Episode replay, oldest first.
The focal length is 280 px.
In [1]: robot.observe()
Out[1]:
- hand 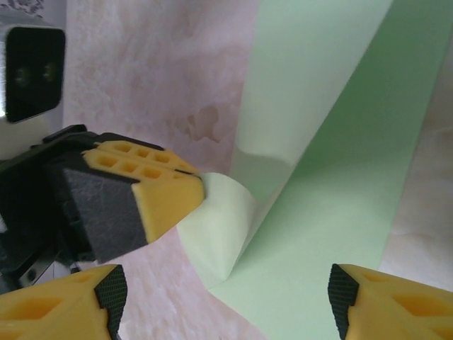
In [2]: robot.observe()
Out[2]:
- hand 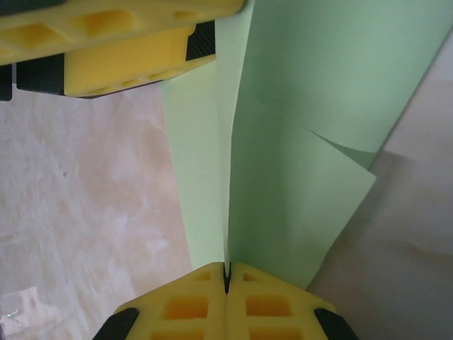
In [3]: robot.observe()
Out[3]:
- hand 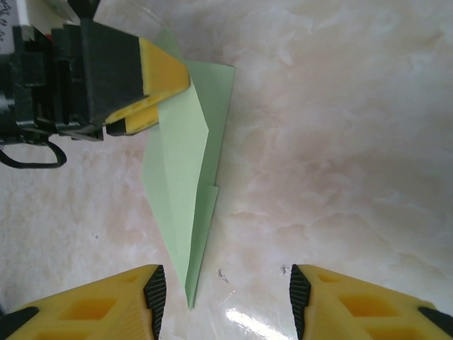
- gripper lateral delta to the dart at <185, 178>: 29 millimetres left
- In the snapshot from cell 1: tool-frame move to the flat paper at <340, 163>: 53 millimetres right, 19 millimetres up, 51 millimetres forward
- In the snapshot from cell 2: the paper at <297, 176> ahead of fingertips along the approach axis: 6 millimetres
